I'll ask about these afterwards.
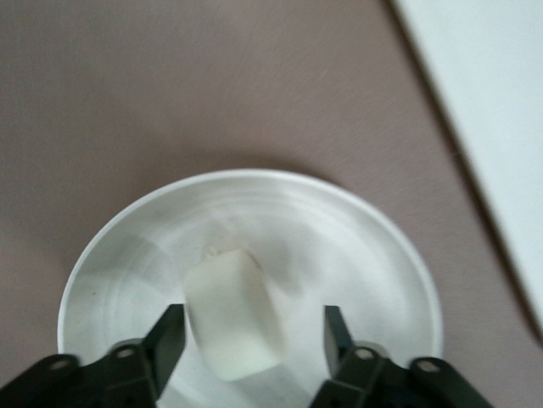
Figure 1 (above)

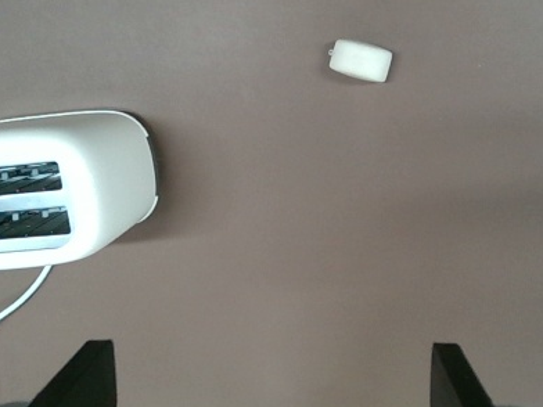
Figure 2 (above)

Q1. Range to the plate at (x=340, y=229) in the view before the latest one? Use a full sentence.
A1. Along the camera's viewing axis, the plate at (x=340, y=229) in the view before the latest one is 17.7 centimeters out.

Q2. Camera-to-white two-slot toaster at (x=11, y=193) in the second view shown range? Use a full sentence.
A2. Measured from the camera, the white two-slot toaster at (x=11, y=193) in the second view shown is 50.8 centimeters away.

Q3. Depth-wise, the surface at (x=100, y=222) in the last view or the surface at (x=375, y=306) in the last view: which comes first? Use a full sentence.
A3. Comparing the surface at (x=100, y=222) in the last view and the surface at (x=375, y=306) in the last view, the smaller distance from the camera belongs to the surface at (x=100, y=222) in the last view.

